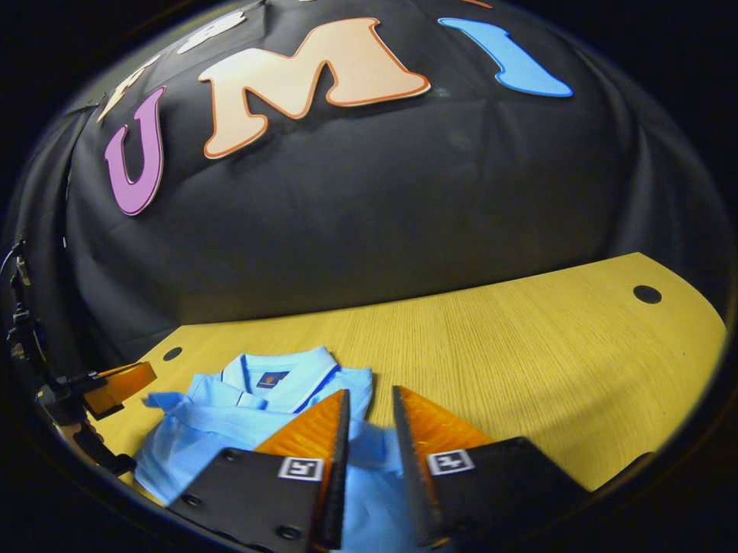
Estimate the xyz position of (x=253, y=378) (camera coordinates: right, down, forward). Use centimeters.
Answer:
(-14.8, 14.7, 26.4)

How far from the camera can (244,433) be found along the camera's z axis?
0.17 metres

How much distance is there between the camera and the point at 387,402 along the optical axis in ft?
0.65

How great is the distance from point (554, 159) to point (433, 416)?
0.42 metres

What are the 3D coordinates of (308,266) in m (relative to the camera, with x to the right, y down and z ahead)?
(-0.093, -0.019, 0.372)

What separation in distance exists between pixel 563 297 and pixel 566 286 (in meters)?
0.04

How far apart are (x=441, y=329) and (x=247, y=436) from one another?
260 millimetres

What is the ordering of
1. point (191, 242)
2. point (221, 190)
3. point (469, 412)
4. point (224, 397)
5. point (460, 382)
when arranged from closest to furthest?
point (469, 412) → point (460, 382) → point (224, 397) → point (221, 190) → point (191, 242)

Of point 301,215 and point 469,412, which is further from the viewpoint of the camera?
point 301,215

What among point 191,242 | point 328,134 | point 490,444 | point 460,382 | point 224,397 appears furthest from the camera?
point 191,242

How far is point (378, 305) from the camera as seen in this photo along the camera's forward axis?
393 mm

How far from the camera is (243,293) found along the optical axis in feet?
1.33

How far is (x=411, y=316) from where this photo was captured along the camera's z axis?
33.8cm

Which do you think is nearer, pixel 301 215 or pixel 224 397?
pixel 224 397

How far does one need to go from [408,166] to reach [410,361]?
0.902 feet

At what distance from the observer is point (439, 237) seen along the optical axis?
337 mm

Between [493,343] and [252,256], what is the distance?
374 millimetres

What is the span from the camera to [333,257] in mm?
363

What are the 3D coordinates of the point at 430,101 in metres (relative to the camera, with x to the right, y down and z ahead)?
(0.086, -0.277, 0.250)

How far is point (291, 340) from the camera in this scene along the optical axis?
0.35m

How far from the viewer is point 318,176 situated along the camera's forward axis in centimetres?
30.8

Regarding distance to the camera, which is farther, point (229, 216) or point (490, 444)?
point (229, 216)

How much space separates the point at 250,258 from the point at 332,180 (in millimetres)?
195
